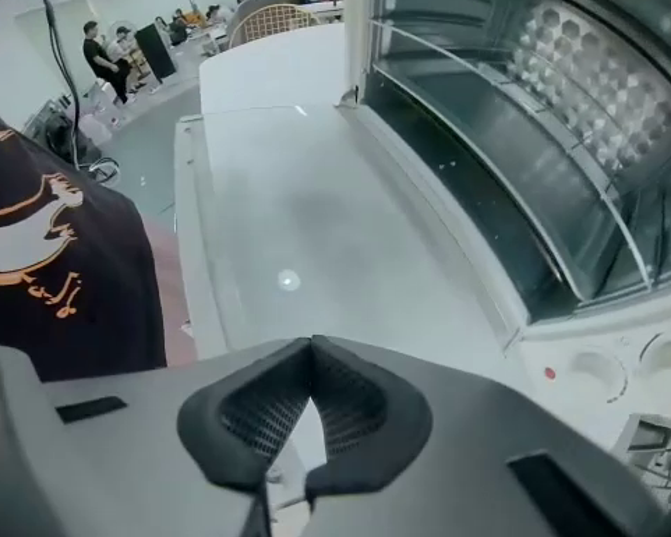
> Give the depth of the point at x=346, y=169 relative to the camera.
23.8 cm
> Give a pixel on the toaster oven door, and its distance along the optical axis in centimetres. If something is missing from the image, reply "n/a".
x=290, y=279, 18.6 cm
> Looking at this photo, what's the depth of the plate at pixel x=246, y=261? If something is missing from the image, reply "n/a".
n/a
> Check whether the distance from the camera to the point at x=378, y=202 exceeds 40 cm.
No
